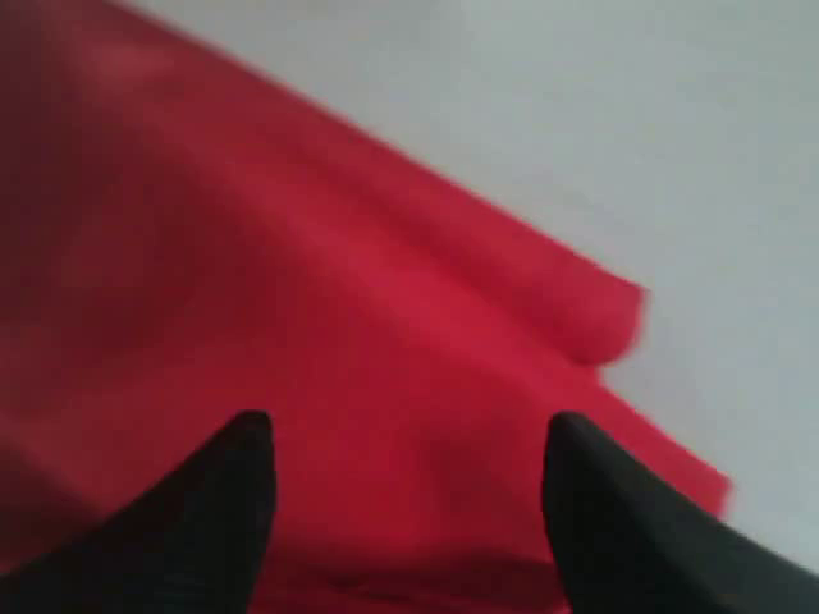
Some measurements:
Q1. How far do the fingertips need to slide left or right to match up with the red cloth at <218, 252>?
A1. 2.6 in left

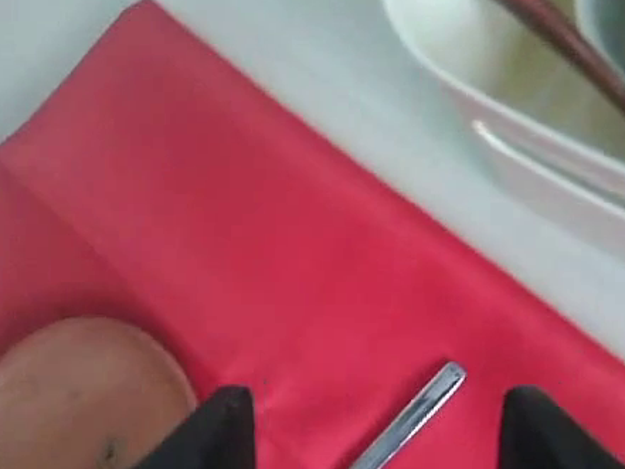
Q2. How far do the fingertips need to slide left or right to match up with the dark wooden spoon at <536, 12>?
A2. 2.2 in right

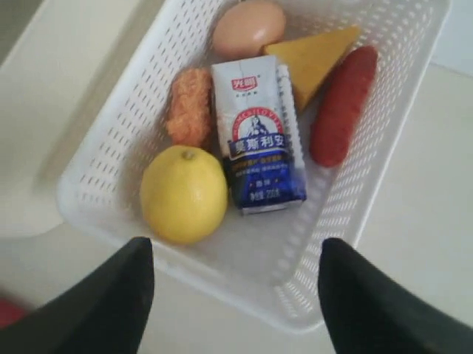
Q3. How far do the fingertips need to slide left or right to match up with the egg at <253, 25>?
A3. 0.5 in right

